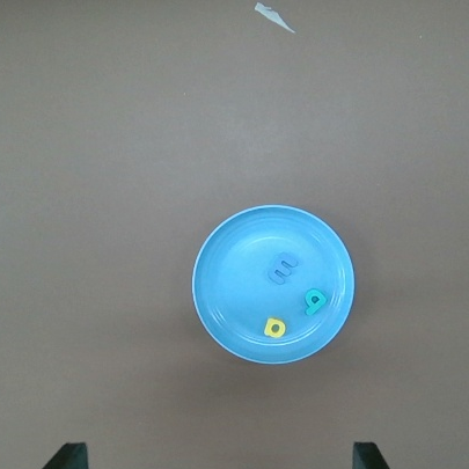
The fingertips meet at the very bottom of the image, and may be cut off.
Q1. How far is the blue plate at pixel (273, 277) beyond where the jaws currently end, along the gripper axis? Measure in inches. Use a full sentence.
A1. For the fingertips to be even with the blue plate at pixel (273, 277), the arm must advance 15.9 in.

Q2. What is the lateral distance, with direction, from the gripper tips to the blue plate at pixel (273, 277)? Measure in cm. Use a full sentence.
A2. The TCP must translate sideways to align with the blue plate at pixel (273, 277), by 3.9 cm to the right.

